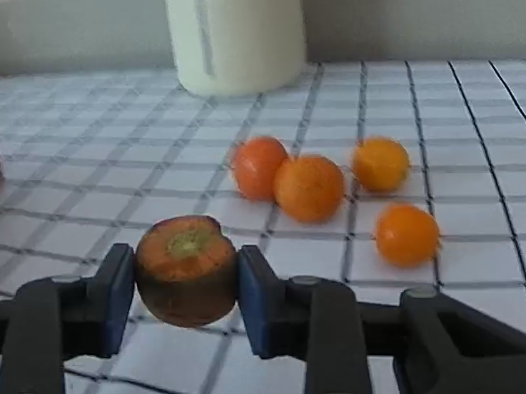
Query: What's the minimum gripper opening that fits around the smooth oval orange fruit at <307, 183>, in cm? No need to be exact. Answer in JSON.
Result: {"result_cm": 4}
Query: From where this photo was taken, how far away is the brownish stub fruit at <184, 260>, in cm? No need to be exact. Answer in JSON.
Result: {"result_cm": 13}
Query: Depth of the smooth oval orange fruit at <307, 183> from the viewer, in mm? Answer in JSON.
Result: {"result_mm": 285}
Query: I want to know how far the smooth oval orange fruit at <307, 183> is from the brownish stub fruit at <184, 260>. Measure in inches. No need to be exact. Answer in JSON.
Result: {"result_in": 7}
